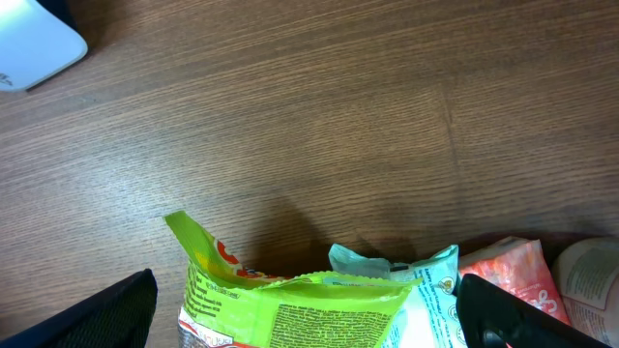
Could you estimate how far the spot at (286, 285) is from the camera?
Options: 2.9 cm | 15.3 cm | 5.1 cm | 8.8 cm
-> 15.3 cm
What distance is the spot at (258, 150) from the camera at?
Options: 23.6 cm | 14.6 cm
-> 23.6 cm
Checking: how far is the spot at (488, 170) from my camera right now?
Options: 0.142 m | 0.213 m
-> 0.213 m
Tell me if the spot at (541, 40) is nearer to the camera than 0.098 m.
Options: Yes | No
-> No
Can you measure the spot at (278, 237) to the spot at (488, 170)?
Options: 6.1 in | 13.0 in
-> 6.1 in
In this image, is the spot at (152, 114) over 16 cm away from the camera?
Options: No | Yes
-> Yes
